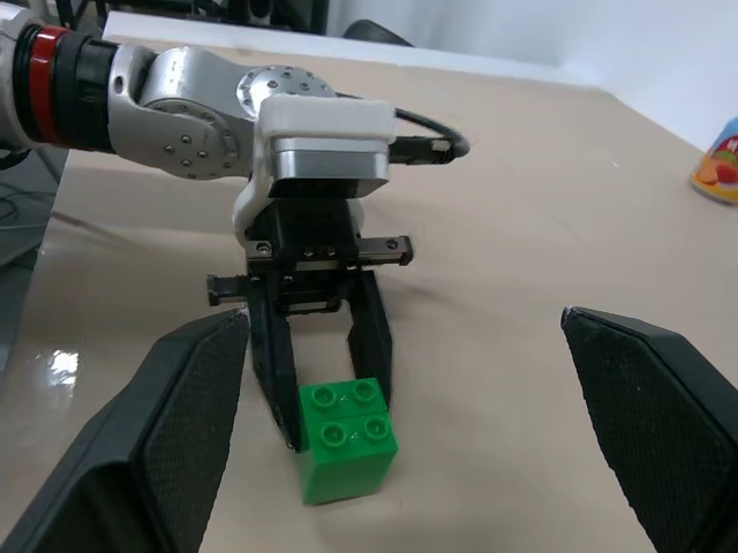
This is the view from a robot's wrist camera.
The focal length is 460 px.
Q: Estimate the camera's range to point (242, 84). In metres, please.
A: Looks like 0.234 metres.
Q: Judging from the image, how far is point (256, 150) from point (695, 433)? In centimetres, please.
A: 16.3 centimetres
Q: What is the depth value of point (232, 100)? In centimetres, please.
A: About 22.9 centimetres.
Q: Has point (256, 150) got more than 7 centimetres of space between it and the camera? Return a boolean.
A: True
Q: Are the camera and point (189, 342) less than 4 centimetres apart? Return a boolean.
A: False
